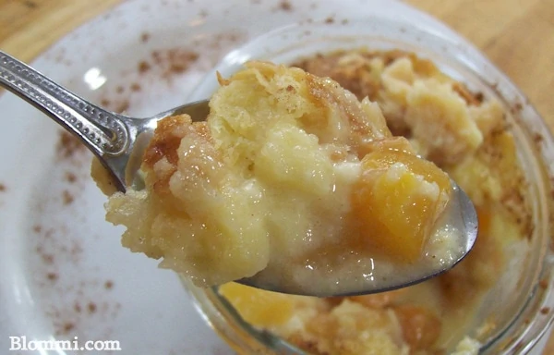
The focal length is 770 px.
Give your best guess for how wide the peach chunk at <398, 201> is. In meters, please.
0.015m
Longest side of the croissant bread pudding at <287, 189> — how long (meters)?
0.055m
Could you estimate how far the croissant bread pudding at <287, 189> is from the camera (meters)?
0.124m
